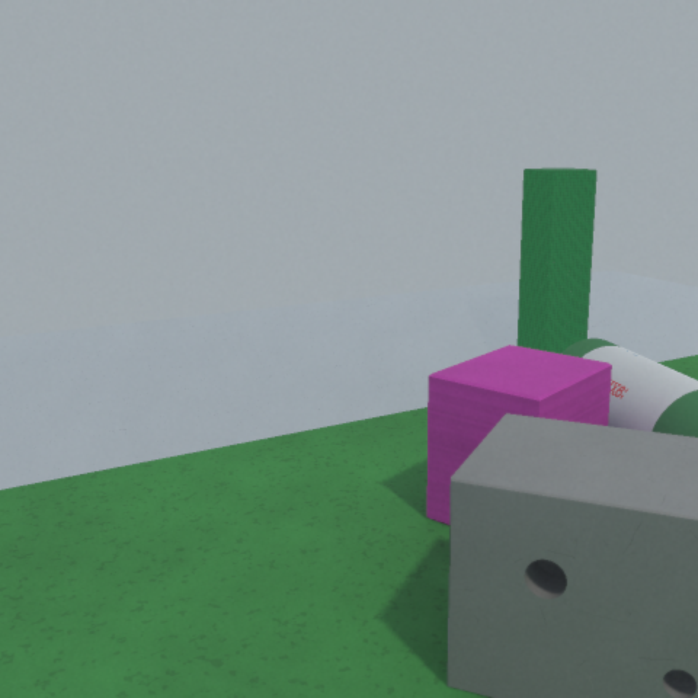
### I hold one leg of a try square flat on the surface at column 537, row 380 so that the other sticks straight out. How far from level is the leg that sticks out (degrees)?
90°.

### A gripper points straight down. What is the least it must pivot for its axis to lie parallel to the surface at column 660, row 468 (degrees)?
90°.

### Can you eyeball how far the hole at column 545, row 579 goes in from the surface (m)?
0.011 meters.

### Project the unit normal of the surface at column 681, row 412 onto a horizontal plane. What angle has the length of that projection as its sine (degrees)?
40°.

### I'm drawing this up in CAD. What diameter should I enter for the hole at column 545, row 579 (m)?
0.010 meters.

